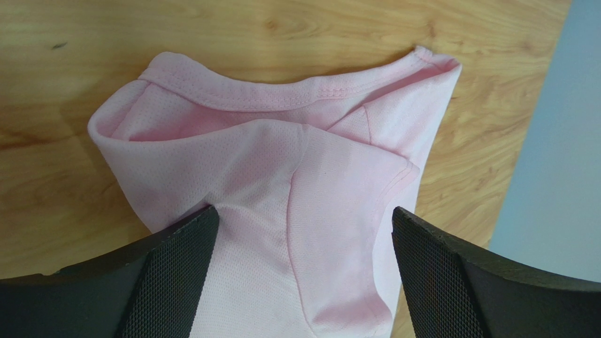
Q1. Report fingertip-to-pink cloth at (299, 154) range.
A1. Around 31 mm, I'd say.

